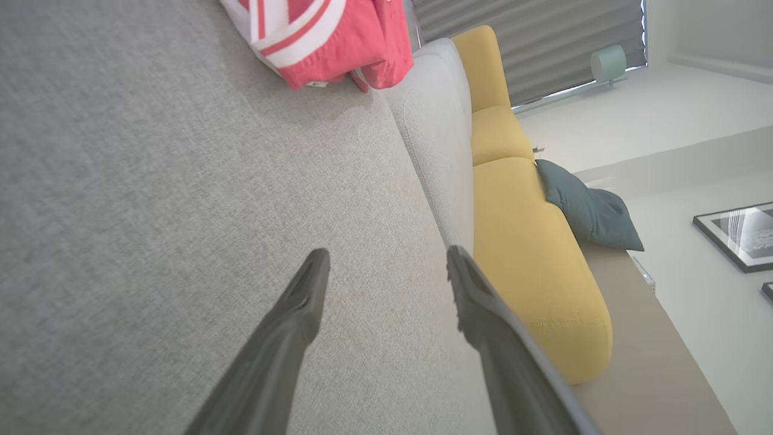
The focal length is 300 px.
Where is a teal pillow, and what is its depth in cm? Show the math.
Location: (585, 208)
Opposite edges: (542, 190), (640, 240)
Apparent span = √((640 - 542)² + (240 - 190)²) = 110 px
Actual span ≈ 43.6 cm
Depth = focal length × actual span / apparent span = 300 × 43.6 / 110 = 118.9 cm
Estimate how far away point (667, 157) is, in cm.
163.3
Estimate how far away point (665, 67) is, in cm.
271.2
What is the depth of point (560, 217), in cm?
109.7
